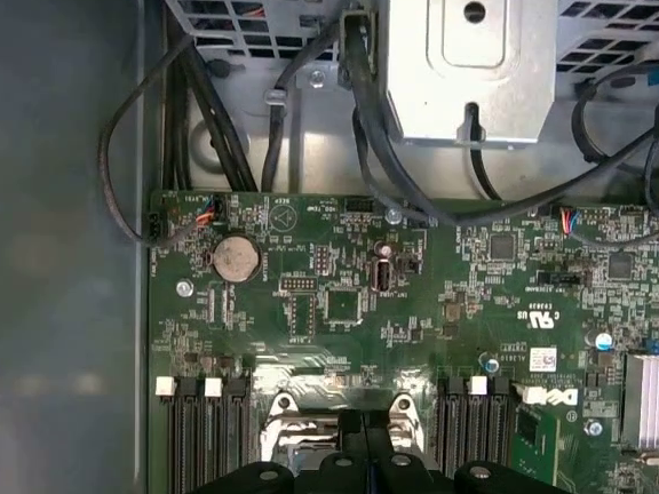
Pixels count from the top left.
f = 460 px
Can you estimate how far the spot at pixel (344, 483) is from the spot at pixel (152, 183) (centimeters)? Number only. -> 16.1
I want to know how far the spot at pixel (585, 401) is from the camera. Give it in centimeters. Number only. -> 21.4
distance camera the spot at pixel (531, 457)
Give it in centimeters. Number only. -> 19.2
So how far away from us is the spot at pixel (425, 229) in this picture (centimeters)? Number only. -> 21.0
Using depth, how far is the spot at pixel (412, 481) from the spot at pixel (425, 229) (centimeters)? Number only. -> 12.8
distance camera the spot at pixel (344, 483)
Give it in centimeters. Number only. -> 10.0
